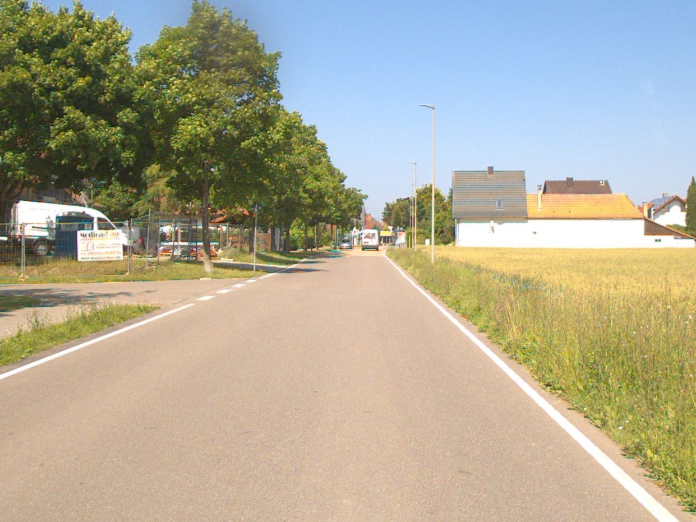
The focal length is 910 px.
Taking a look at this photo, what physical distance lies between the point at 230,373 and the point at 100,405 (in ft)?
7.07

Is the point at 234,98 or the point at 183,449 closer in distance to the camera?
the point at 183,449

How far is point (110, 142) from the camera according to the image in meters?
32.8

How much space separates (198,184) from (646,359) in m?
32.9

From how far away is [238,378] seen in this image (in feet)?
32.4

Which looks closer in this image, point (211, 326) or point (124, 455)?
point (124, 455)

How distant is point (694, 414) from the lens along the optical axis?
5.96 m

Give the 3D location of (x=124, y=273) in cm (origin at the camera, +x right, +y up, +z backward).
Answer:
(-783, -43, -3214)

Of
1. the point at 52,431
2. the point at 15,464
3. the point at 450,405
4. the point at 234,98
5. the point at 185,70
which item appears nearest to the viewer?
the point at 15,464

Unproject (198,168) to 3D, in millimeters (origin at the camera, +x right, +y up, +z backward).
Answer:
(-5861, 3458, -35767)

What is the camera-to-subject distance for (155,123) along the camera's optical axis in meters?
34.1

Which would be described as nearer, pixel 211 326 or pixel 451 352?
pixel 451 352

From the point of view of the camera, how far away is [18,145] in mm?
39551

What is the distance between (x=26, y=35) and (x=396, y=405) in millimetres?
27501

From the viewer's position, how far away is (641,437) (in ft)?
21.6

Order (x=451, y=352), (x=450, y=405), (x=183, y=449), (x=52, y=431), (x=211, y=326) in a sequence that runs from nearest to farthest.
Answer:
1. (x=183, y=449)
2. (x=52, y=431)
3. (x=450, y=405)
4. (x=451, y=352)
5. (x=211, y=326)

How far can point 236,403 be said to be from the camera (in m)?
8.44

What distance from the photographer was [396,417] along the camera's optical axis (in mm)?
7802

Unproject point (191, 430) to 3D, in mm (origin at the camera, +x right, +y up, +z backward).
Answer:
(-1225, -1271, -7215)

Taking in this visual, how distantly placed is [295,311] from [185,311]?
226 centimetres

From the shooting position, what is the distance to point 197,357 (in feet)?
37.9

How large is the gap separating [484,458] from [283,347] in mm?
6526

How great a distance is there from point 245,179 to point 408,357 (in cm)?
2746
